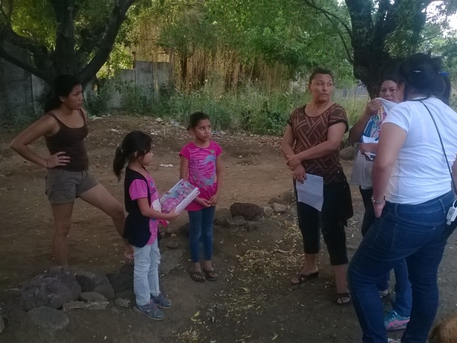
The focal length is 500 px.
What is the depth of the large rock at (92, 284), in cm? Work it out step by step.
Edges: (75, 277), (114, 289)
Real size ≈ 32.0 cm
Apparent size = √((114 - 75)² + (289 - 277)²) = 41 px
Depth = focal length · real size / apparent size = 500 · 32.0 / 41 = 390.2 cm
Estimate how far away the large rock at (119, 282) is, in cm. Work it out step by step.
Edges: (106, 276), (132, 276)
Real size ≈ 21.4 cm
Apparent size = 132 - 106 = 26 px
Depth = focal length · real size / apparent size = 500 · 21.4 / 26 = 411.5 cm
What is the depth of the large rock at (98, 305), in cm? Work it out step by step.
Edges: (85, 306), (108, 304)
Real size ≈ 17.7 cm
Apparent size = √((108 - 85)² + (306 - 304)²) = 23 px
Depth = focal length · real size / apparent size = 500 · 17.7 / 23 = 384.8 cm
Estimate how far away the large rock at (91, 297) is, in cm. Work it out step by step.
Edges: (79, 299), (107, 299)
Real size ≈ 21.4 cm
Apparent size = 107 - 79 = 28 px
Depth = focal length · real size / apparent size = 500 · 21.4 / 28 = 382.1 cm
